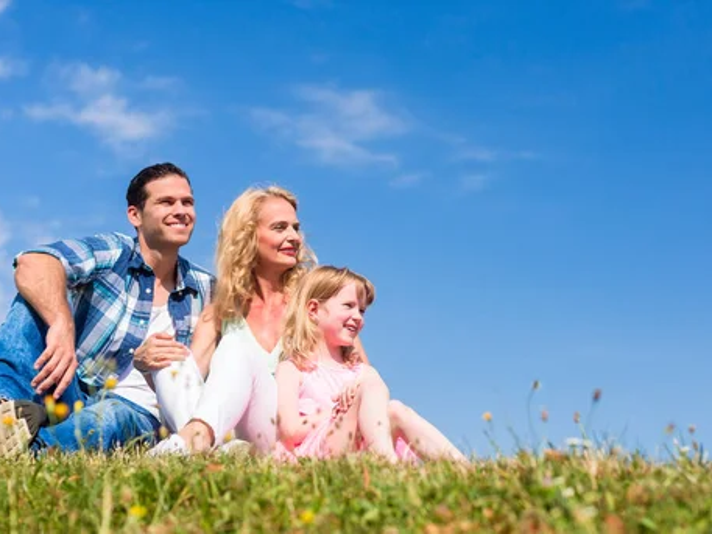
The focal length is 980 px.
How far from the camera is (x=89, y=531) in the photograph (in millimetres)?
4309

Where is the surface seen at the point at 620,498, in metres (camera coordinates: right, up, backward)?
(1.03, -0.90, -3.76)

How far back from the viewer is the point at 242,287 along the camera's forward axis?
358 inches

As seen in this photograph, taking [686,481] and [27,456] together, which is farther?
[27,456]

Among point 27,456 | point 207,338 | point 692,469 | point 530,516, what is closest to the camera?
point 530,516

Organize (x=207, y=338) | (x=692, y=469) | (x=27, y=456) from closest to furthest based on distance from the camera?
(x=692, y=469) < (x=27, y=456) < (x=207, y=338)

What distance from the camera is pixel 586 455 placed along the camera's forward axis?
14.9ft

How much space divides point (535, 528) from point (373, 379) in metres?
3.87

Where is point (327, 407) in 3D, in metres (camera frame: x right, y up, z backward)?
(-0.22, -1.12, -7.85)

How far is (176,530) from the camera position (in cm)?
396

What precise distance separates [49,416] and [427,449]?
130 inches

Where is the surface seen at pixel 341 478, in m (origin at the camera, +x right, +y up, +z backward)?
(-0.07, -1.00, -4.61)

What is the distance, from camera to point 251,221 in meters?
9.40

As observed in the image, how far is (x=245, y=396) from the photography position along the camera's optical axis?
7.49 metres

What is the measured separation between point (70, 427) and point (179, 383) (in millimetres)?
1331

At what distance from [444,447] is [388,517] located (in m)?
2.84

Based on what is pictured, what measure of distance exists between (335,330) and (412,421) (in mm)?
1549

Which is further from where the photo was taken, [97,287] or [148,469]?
[97,287]

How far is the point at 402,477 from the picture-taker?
14.7ft

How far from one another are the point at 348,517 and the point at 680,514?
1286mm

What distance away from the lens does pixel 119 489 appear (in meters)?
4.65

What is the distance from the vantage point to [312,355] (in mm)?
8251

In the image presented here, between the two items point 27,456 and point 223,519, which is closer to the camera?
point 223,519
